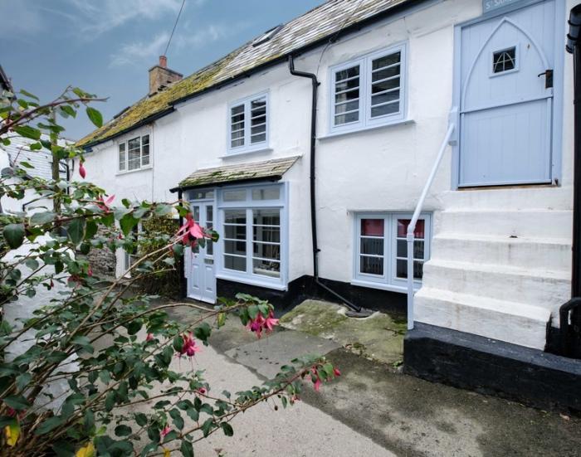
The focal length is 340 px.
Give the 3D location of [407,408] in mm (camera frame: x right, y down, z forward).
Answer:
(1199, 1839, 3424)

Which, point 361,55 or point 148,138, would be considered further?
point 148,138

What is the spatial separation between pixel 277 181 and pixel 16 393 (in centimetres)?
572

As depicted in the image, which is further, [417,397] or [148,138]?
[148,138]

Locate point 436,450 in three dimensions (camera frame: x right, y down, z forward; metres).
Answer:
(1.23, 1.87, 2.81)

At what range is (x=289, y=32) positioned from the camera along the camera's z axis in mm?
9352

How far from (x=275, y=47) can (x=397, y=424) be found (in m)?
8.84

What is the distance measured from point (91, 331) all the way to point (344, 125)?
19.8ft

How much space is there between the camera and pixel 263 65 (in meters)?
7.88

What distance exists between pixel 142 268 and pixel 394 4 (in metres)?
6.47

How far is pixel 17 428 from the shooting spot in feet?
4.33

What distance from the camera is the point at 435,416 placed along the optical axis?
3.26 m

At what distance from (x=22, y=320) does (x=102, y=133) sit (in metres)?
15.5

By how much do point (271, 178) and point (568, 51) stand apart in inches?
192

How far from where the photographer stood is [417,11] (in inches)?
232

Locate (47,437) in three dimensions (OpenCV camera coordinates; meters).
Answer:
(-1.33, 1.14, 1.83)

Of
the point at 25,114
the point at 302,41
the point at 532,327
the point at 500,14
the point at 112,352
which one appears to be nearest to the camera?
the point at 25,114

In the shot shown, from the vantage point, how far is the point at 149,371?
1.67 meters

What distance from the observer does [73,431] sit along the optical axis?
5.16ft

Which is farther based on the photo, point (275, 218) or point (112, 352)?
point (275, 218)

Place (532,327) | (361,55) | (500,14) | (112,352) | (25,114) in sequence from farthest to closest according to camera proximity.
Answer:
1. (361,55)
2. (500,14)
3. (532,327)
4. (112,352)
5. (25,114)

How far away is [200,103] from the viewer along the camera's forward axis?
977 centimetres

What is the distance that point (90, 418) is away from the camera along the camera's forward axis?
155cm
